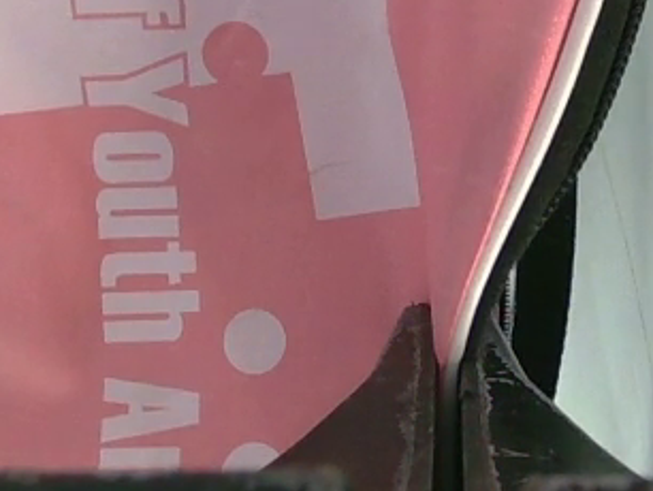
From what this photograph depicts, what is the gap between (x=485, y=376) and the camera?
0.11 meters

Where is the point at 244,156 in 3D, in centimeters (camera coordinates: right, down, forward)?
(-1.7, -1.9, 18.5)

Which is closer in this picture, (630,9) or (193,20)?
(630,9)

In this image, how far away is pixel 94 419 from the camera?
187 mm

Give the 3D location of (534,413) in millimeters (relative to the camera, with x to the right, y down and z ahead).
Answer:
(24, 19, 95)

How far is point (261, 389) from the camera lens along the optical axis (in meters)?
0.19

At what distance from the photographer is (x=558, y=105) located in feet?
0.36

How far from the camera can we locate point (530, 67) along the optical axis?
11.5 cm

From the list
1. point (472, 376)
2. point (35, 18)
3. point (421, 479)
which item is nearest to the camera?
point (421, 479)

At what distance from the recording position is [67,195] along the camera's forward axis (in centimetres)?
18.3

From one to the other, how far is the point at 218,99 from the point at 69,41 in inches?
1.24

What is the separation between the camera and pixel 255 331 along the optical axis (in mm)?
186

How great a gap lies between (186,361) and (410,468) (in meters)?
0.11

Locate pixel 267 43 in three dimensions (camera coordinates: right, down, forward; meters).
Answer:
(-0.012, -0.044, 0.183)

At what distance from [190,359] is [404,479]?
0.12 m

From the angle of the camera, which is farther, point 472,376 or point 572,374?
point 572,374

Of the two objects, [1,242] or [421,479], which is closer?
[421,479]

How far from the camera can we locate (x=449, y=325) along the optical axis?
11.5 centimetres

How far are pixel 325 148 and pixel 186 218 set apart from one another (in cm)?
3.3

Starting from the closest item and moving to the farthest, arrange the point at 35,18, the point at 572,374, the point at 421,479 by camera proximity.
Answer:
the point at 421,479
the point at 35,18
the point at 572,374

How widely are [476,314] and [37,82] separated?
11.2 cm

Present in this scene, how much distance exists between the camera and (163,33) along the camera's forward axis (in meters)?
0.18

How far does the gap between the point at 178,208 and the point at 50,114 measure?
32mm
